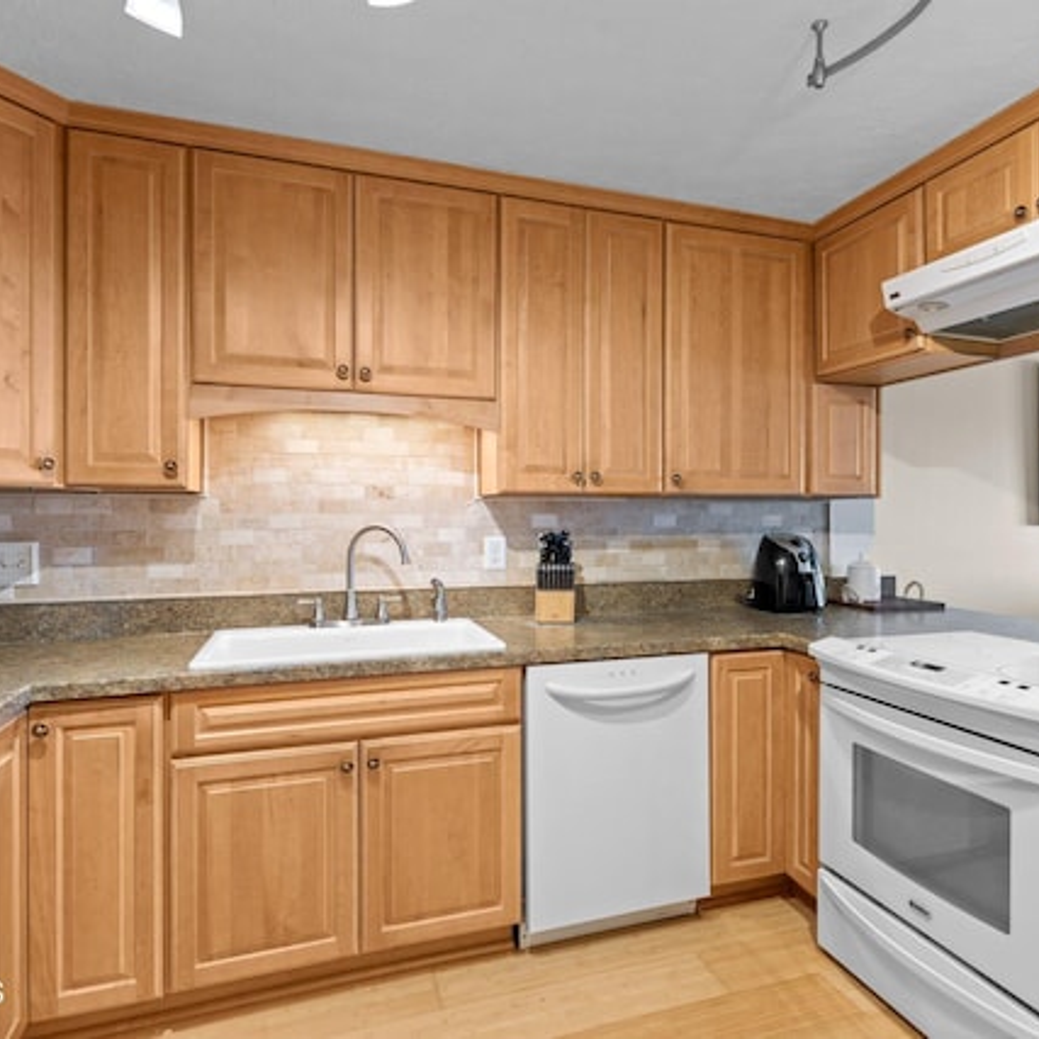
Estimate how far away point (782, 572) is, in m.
2.650
